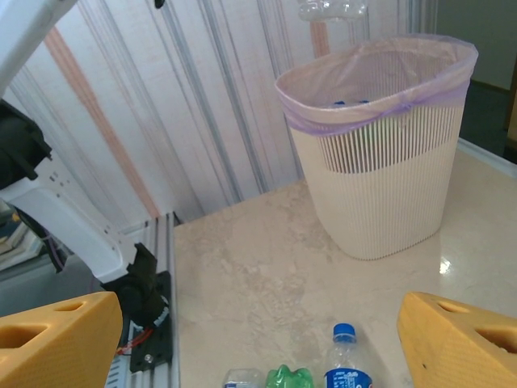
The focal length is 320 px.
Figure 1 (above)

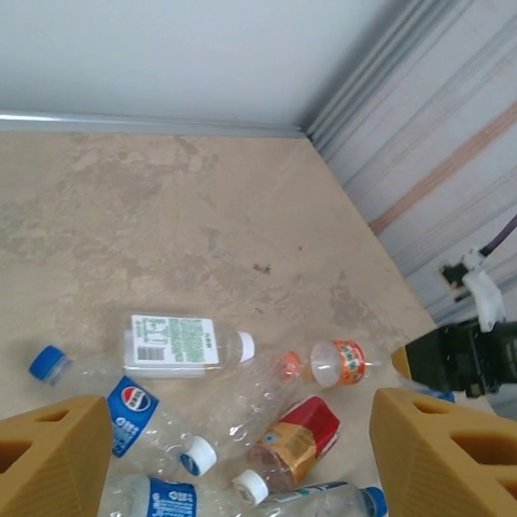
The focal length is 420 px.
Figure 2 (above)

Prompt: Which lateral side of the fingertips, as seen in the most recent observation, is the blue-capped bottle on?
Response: left

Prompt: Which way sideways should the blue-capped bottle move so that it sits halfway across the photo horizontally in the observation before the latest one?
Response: left

